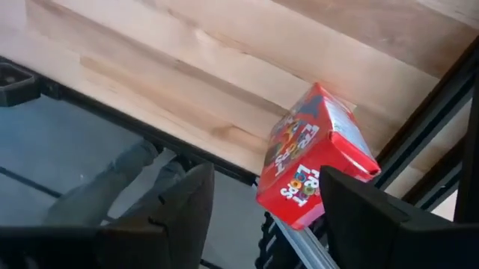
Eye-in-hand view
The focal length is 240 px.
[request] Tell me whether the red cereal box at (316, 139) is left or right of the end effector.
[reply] Right
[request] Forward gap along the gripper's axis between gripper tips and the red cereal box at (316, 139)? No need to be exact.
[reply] 46 mm
